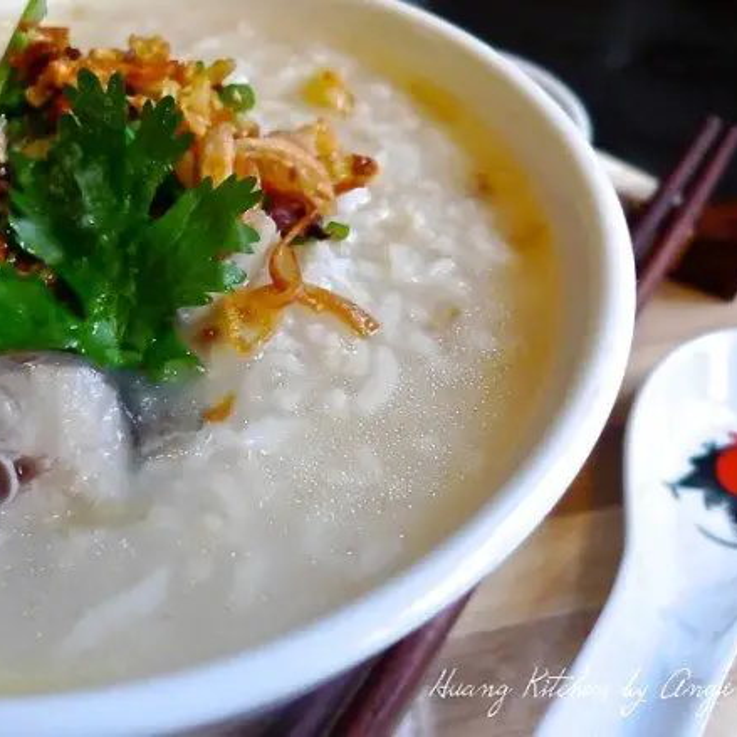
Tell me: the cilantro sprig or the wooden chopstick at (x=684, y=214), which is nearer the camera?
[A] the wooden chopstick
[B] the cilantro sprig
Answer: B
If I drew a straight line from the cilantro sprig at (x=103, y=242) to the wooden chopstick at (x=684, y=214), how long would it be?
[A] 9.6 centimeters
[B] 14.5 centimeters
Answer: B
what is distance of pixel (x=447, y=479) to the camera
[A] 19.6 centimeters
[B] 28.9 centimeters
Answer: B
